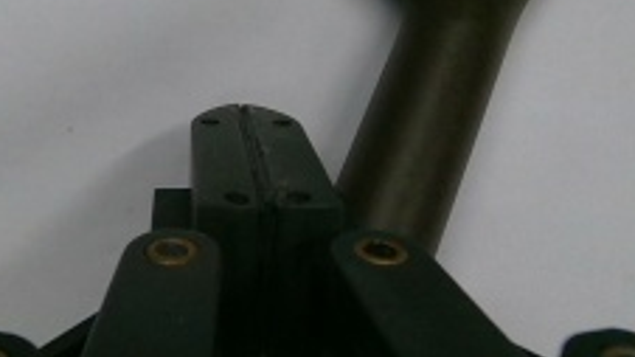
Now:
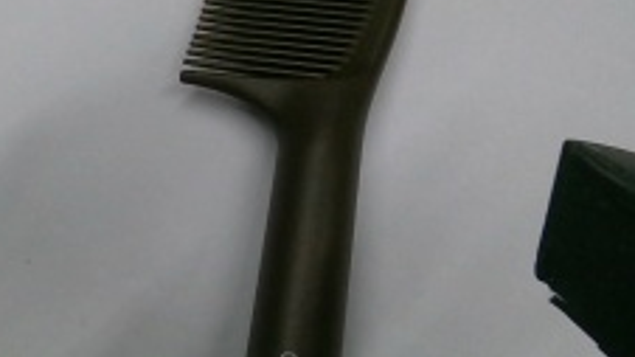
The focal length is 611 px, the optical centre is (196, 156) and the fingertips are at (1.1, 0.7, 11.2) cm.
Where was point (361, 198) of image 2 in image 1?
[493, 104]
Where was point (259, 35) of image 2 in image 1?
out of view
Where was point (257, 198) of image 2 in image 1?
[366, 73]
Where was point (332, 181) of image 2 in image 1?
[466, 69]
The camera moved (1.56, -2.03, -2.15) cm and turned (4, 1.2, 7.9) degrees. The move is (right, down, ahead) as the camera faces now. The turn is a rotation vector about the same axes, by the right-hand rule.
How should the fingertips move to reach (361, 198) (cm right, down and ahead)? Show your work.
Same point in image 1: (493, 104)
Lens distortion: small
Without the rotation = (493, 104) rotated by (-4, -1.2, -7.9) degrees = (469, 108)
Parallax in x = 469 - 361 = 108 px
Pixels from centre = 469 - 196 = 273 px
Depth = (focal length · move right - pixels from centre · move ahead) / parallax = (611 · 1.56 - 273 · (-2.15)) / 108 = (953.16 - (-586.95)) / 108 = 1540.11 / 108 = 14.3 cm
Right of the camera = (x - centre x) · depth / focal length = (361 - 196) · 14.3 / 611 = 3.9 cm
Down from the camera = (y - centre y) · depth / focal length = (198 - 156) · 14.3 / 611 = 1.0 cm
From the fingertips = (right, down, depth) - fingertips = (3.9, 1.0, 14.3) - (1.1, 0.7, 11.2) = (2.8, 0.3, 3.1) cm
Between the fingers? no
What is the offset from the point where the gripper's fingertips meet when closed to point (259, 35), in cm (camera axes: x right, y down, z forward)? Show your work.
Same point in image 1: out of view, so can't triangulate
Depth ≈ 14.9 cm
Right of the camera = (x - centre x) · depth / focal length = (259 - 196) · 14.9 / 611 = 1.5 cm
Down from the camera = (y - centre y) · depth / focal length = (35 - 156) · 14.9 / 611 = -3.0 cm
From the fingertips = (right, down, depth) - fingertips = (1.5, -3.0, 14.9) - (1.1, 0.7, 11.2) = (0.4, -3.7, 3.7) cm
Between the fingers? no
